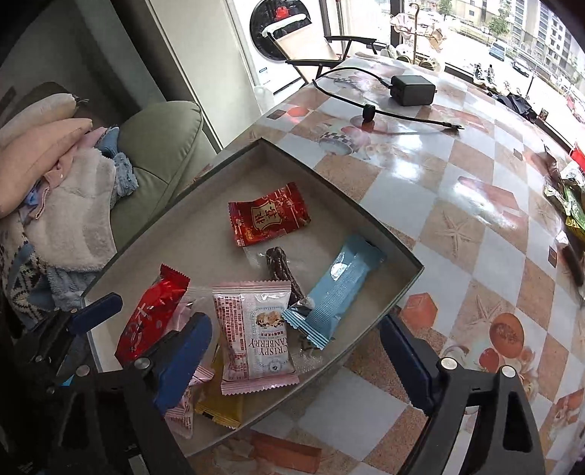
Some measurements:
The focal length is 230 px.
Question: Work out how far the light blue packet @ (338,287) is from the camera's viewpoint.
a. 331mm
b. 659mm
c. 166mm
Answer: c

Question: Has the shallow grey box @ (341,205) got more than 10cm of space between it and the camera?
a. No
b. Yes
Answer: b

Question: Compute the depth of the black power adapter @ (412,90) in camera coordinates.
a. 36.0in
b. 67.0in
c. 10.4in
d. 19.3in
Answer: c

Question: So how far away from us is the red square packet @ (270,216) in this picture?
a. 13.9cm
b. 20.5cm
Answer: b

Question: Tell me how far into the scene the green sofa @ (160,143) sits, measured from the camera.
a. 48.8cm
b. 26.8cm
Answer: a

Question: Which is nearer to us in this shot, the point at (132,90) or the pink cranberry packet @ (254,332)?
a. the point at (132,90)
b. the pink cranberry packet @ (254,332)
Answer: b

